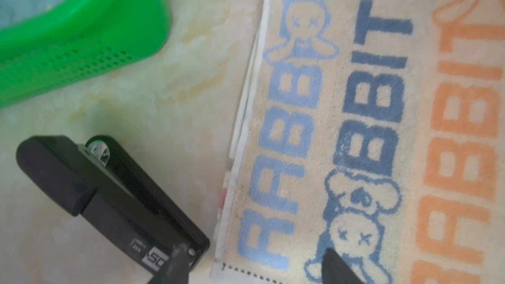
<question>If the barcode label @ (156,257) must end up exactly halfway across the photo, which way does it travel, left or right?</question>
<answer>Right</answer>
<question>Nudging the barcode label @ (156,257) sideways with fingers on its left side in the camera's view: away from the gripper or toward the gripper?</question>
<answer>Toward the gripper</answer>
